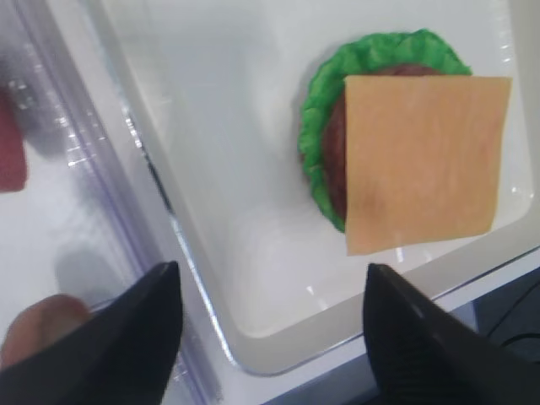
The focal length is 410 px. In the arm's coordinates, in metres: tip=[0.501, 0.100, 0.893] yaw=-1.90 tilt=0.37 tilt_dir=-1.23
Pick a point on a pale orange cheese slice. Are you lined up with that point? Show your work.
Pale orange cheese slice: pixel (424, 135)
Going straight down, the gripper lands at: (211, 206)
Error right in the image ≈ 0.096 m
Error up in the image ≈ 0.039 m
Image right, in the arm's axes = (cos(yaw), sin(yaw)) = (cos(-1.90), sin(-1.90)) = (-0.323, -0.946)
Image up, in the arm's axes = (-sin(yaw), cos(yaw)) = (0.946, -0.323)
Move = error right × image right + error up × image up = 0.096 × (-0.323, -0.946) + 0.039 × (0.946, -0.323) = (0.006, -0.103) m
Goal = tip + move = (0.501, 0.100) + (0.006, -0.103) = (0.507, -0.003) m
Distance to move = √(0.006² + (-0.103)²) = 0.103 m
Lined up (within 0.02 m)? 0.103 ≥ 0.02, so no
